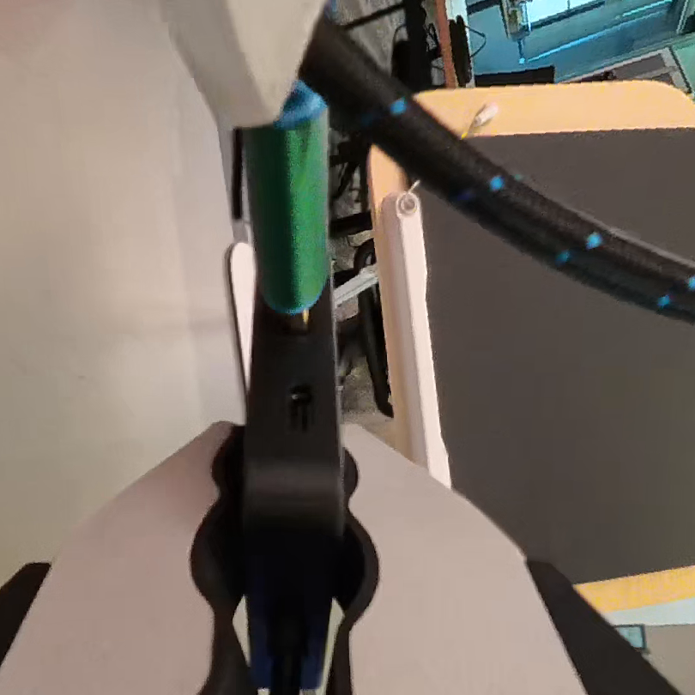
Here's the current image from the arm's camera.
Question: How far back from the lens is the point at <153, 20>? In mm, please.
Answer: About 472 mm

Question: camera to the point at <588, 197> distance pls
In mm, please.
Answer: About 486 mm

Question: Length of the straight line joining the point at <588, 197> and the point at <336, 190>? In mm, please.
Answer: About 2654 mm

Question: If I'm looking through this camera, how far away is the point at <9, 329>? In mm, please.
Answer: About 284 mm

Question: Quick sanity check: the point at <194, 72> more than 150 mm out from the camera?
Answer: No

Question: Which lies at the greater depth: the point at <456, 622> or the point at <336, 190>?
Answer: The point at <336, 190>

